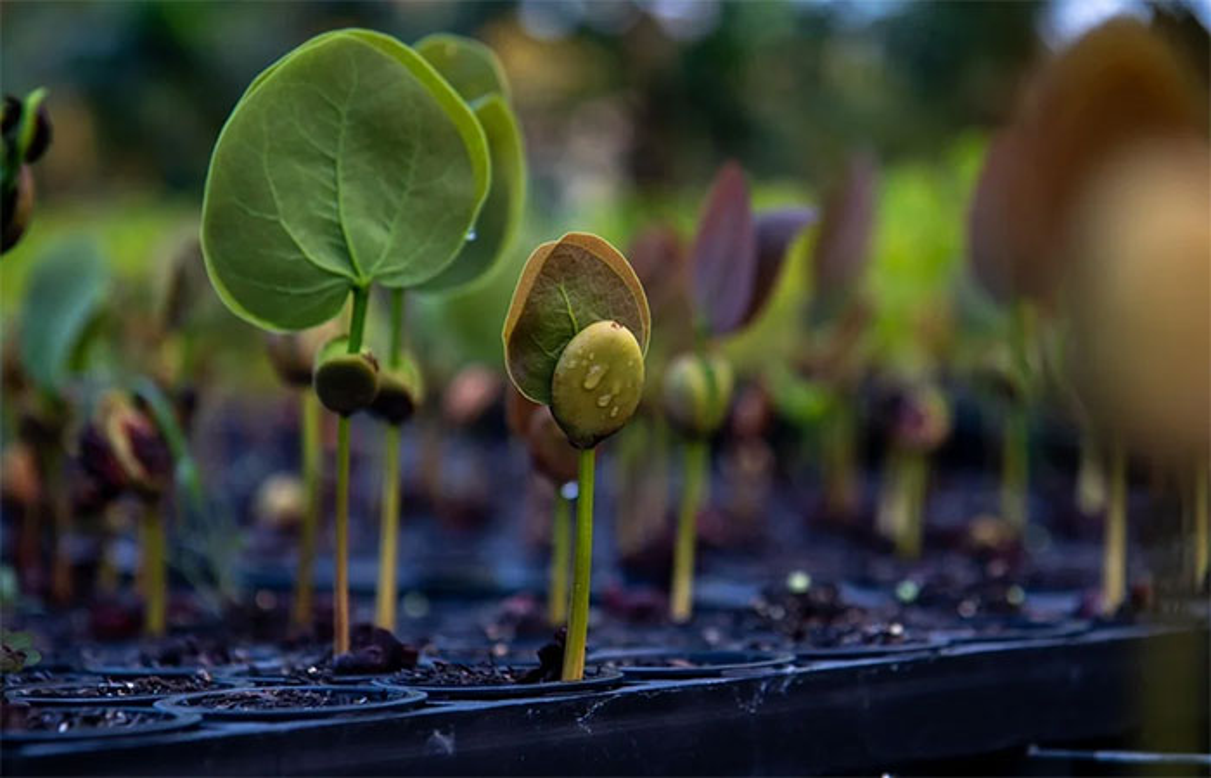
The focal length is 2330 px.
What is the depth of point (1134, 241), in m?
0.53
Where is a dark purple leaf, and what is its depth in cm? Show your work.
Location: (725, 253)
Edges: (718, 334), (730, 163)
Size in the image = √((730 − 718)² + (334 − 163)²) = 171 px
True size ≈ 6.1 cm
Depth = focal length × true size / size in the image = 2330 × 6.1 / 171 = 83.1 cm
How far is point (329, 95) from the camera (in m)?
0.66
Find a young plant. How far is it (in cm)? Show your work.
Location: (338, 206)
Edges: (338, 652), (358, 30)
Size in the image = √((358 − 338)² + (652 − 30)²) = 622 px
True size ≈ 17.9 cm
Depth = focal length × true size / size in the image = 2330 × 17.9 / 622 = 67.1 cm
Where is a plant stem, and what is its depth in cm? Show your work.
Location: (343, 490)
Edges: (336, 652), (357, 289)
Size in the image = √((357 − 336)² + (652 − 289)²) = 364 px
True size ≈ 10.9 cm
Depth = focal length × true size / size in the image = 2330 × 10.9 / 364 = 69.8 cm
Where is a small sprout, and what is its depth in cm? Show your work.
Location: (578, 369)
Edges: (578, 234), (582, 676)
Size in the image = √((582 − 578)² + (676 − 234)²) = 442 px
True size ≈ 11.8 cm
Depth = focal length × true size / size in the image = 2330 × 11.8 / 442 = 62.2 cm
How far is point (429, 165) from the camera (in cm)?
67.2
